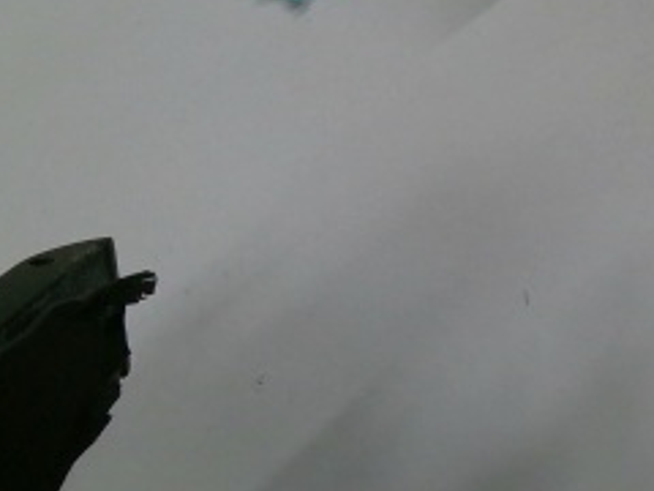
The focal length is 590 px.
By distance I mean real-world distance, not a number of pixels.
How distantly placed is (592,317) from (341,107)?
9.1cm

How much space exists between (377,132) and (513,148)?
0.125 ft

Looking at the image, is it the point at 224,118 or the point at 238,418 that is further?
the point at 224,118

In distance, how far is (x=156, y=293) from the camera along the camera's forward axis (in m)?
0.155

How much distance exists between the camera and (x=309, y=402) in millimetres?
136

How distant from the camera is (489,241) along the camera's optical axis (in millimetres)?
148

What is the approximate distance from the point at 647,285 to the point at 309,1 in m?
0.136

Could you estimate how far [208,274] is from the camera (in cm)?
15.5

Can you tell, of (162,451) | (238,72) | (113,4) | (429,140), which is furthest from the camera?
(113,4)

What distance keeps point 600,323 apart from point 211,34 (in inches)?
5.79

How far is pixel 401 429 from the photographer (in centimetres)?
13.0

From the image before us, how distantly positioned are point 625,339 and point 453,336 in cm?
4.0

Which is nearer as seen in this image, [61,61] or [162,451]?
[162,451]

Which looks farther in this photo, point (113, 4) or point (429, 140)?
point (113, 4)

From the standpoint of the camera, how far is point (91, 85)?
0.630 ft

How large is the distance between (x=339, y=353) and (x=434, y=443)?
30 millimetres

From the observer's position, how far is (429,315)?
0.464ft

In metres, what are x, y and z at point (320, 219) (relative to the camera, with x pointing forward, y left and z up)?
(0.158, 0.001, 0.007)

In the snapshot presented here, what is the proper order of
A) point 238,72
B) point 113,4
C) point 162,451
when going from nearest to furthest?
point 162,451, point 238,72, point 113,4

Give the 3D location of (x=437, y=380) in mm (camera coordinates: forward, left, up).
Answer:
(134, -26, -31)

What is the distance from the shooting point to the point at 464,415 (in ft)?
0.425

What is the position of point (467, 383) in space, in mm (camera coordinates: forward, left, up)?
(133, -32, -31)

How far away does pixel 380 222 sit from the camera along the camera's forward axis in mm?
155
